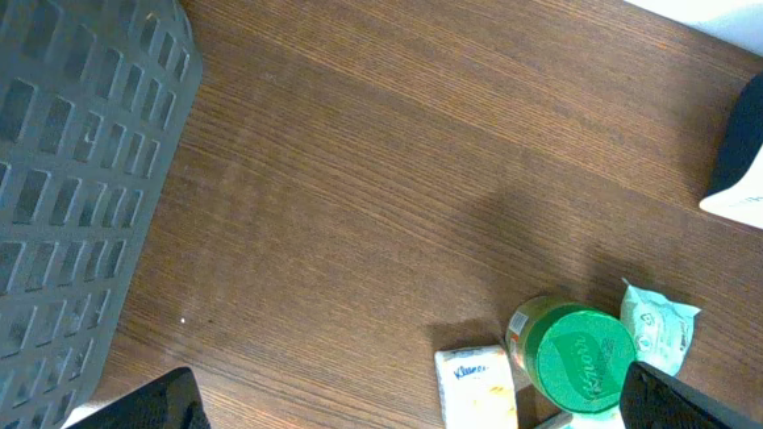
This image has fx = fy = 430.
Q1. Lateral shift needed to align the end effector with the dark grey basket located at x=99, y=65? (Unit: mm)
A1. Left: 169 millimetres

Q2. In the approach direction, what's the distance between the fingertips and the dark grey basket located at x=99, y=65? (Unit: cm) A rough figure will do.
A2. About 17 centimetres

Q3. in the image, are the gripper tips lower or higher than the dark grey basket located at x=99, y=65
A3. Lower

